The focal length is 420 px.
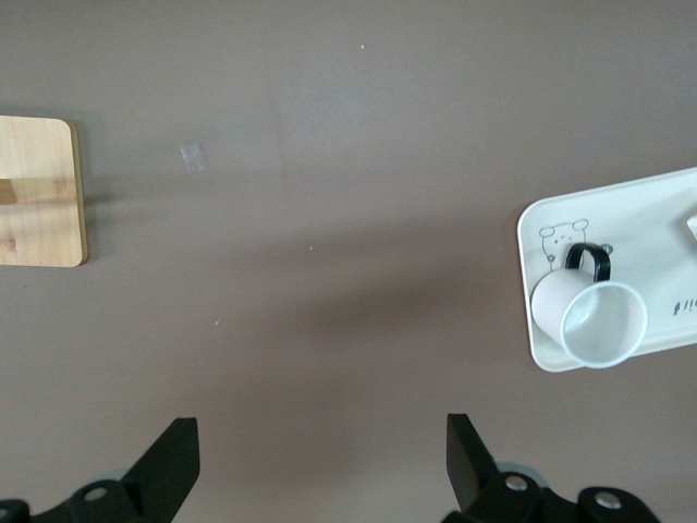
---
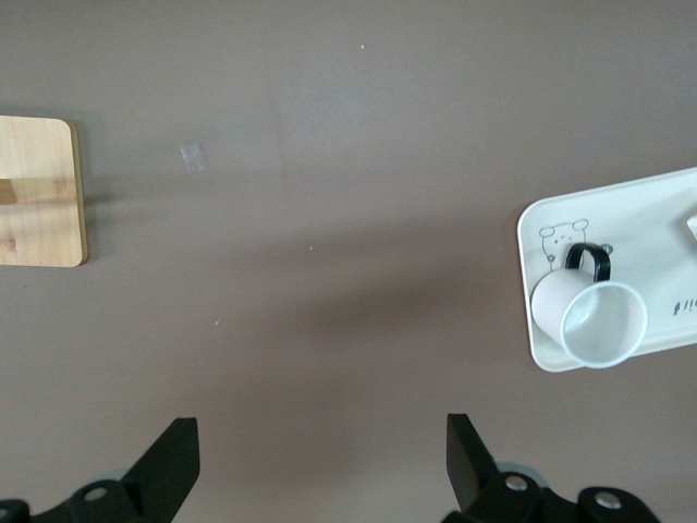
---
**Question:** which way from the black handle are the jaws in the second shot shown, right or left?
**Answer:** left

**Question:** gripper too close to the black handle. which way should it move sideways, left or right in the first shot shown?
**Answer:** left

